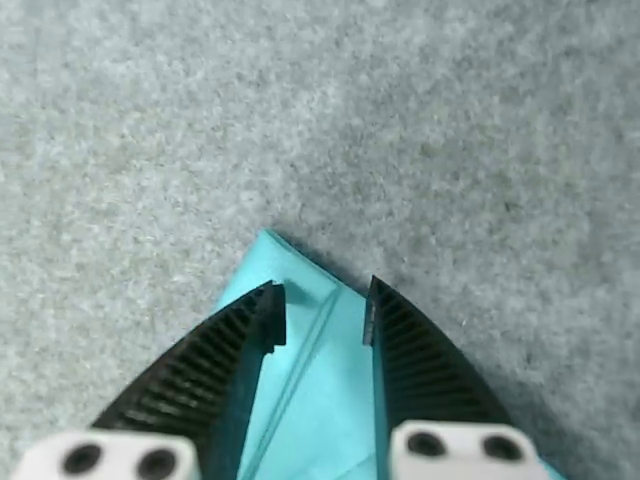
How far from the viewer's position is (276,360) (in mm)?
142

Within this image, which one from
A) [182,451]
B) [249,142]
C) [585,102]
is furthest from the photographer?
[249,142]

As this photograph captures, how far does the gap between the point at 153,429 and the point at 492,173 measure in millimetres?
97

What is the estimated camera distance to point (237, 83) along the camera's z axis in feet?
0.427

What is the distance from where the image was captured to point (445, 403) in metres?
0.088

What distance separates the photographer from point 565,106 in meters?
0.108

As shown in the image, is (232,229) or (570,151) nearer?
(570,151)

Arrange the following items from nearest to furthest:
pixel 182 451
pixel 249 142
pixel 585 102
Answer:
pixel 182 451 < pixel 585 102 < pixel 249 142

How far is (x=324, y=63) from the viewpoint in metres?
0.121

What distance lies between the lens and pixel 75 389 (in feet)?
0.584

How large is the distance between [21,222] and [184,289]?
0.068 m

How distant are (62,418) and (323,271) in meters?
0.132

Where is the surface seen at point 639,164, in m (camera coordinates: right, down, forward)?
(0.077, -0.016, 0.108)

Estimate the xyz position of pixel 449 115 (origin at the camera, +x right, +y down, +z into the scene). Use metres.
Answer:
(0.034, -0.030, 0.116)

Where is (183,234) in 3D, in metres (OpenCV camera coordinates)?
(-0.043, 0.000, 0.148)

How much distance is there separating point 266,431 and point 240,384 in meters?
0.057

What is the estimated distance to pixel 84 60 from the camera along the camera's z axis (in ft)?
0.461

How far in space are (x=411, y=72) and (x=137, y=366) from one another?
13.7cm

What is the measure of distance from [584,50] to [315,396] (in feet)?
0.383

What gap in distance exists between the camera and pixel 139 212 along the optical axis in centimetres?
15.1

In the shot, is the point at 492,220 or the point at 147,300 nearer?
the point at 492,220

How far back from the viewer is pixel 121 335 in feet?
0.543
